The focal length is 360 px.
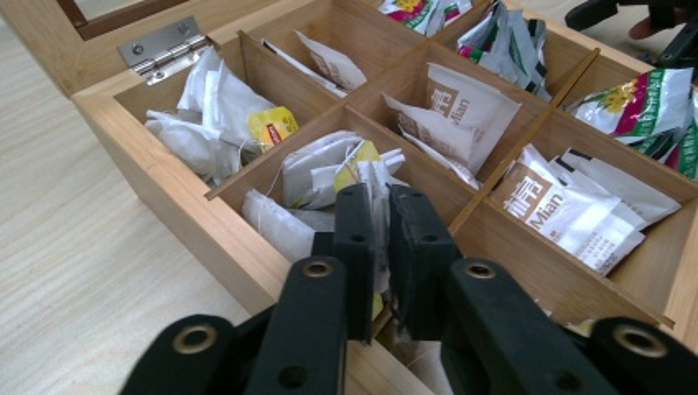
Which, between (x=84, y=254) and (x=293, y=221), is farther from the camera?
(x=84, y=254)

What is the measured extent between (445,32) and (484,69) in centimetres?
3.5

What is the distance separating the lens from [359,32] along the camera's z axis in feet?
0.692

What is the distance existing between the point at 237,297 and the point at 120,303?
0.196ft

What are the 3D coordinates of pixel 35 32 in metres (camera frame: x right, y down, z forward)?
(-0.117, -0.062, 0.133)

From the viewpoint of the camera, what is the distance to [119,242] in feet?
0.620

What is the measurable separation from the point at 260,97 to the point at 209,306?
0.106 m

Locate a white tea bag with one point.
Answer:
[374, 185]

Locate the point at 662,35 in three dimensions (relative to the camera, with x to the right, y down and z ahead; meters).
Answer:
(0.299, -0.153, 0.336)

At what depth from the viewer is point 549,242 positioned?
127mm

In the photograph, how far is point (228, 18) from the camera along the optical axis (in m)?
0.181

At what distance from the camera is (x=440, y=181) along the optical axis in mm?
144

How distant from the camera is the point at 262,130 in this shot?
0.509 feet

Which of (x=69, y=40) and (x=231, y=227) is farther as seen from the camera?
(x=69, y=40)

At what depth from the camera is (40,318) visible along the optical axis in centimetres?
16.5

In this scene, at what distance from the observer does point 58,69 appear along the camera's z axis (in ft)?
0.463

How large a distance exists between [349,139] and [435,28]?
4.10 inches

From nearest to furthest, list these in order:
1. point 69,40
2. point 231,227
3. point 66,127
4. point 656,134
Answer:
point 231,227 < point 69,40 < point 656,134 < point 66,127
